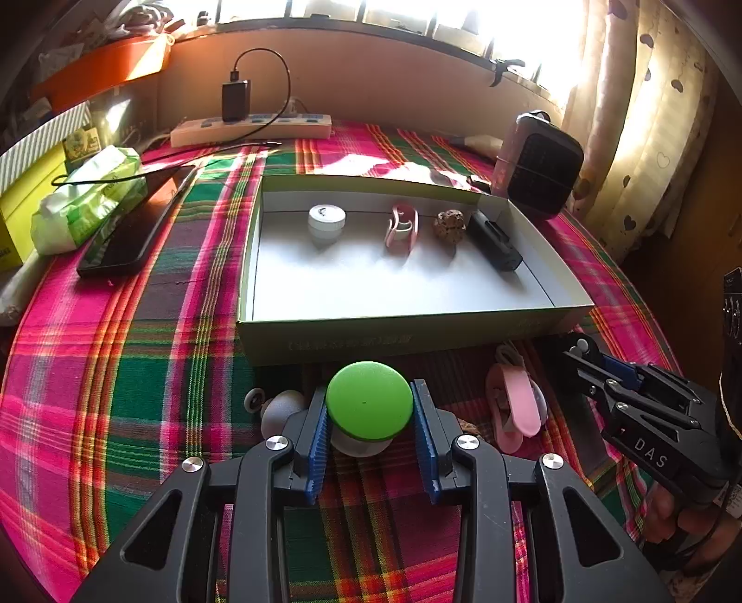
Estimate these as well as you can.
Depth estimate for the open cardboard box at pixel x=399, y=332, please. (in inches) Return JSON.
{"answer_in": 5.3}
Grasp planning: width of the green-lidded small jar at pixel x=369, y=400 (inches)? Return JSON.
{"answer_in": 1.3}
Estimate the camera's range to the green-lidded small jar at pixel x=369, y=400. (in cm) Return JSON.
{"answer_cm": 10.3}
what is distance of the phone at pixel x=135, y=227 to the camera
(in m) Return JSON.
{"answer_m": 0.170}
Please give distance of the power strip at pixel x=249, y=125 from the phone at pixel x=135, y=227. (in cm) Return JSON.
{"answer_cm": 25.1}
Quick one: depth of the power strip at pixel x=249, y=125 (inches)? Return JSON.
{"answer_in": 12.6}
